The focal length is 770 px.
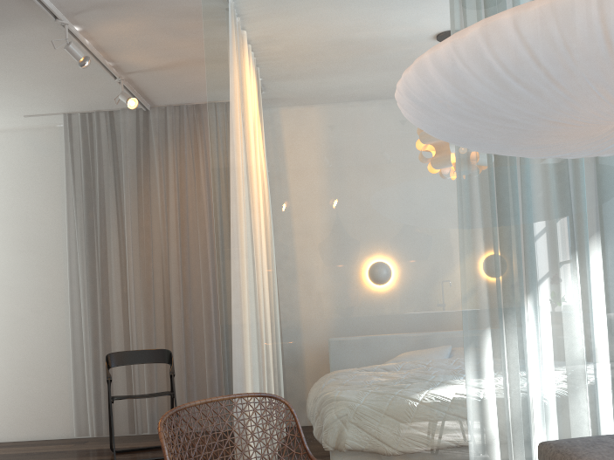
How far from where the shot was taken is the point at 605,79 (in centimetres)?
182

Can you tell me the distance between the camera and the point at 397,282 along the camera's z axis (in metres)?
3.40

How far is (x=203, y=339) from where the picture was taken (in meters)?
6.38

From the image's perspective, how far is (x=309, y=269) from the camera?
3422 mm

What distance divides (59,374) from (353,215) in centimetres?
428

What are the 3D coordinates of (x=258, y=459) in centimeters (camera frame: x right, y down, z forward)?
(-22, 101, 335)

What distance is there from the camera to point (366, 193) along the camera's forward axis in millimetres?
3443

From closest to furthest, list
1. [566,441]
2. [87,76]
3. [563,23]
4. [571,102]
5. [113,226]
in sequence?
[563,23] → [571,102] → [566,441] → [87,76] → [113,226]

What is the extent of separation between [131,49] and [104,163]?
5.26 ft

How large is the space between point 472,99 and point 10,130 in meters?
5.85

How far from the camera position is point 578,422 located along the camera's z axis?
3.30 meters

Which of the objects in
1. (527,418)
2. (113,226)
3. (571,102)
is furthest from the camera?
(113,226)

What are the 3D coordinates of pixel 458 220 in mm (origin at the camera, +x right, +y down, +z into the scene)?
(665, -41, 3411)

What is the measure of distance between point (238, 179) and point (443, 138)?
1.25 metres

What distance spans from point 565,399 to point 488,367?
14.0 inches

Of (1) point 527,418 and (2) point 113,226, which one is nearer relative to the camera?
(1) point 527,418

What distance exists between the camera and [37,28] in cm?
474

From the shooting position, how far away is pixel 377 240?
3419 mm

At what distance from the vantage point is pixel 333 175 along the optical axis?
136 inches

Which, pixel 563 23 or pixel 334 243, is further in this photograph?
pixel 334 243

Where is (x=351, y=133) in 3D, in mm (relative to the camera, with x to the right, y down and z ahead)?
(198, -429, 3474)

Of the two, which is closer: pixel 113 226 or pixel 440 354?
pixel 440 354

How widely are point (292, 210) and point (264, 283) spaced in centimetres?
35
